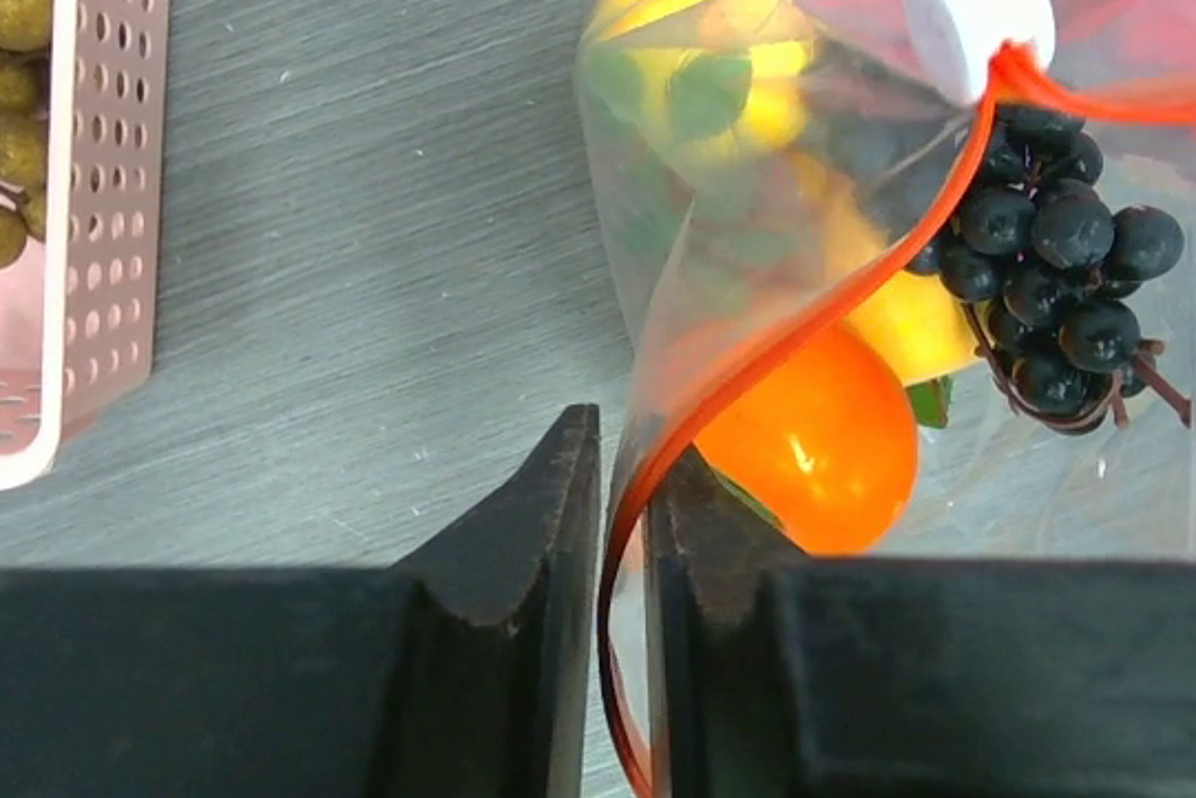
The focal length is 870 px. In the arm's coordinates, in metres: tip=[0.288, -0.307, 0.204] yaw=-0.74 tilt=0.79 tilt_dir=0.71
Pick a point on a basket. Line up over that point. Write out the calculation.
Basket: at (16, 396)
Where the gripper would land: (561, 325)
Gap right in the picture ≈ -0.184 m
Gap up in the picture ≈ -0.021 m
Picture right, in the arm's axes = (cos(yaw), sin(yaw)) = (cos(-0.74), sin(-0.74)) = (0.738, -0.674)
Picture up, in the arm's axes = (-sin(yaw), cos(yaw)) = (0.674, 0.738)
Move = gap right × picture right + gap up × picture up = -0.184 × (0.738, -0.674) + (-0.021) × (0.674, 0.738) = (-0.150, 0.109) m
Target = tip + move = (0.288, -0.307) + (-0.150, 0.109) = (0.138, -0.198) m
Distance to move = √((-0.150)² + 0.109²) = 0.185 m
Lined up before the move (within 0.02 m)? 0.185 ≥ 0.02, so no
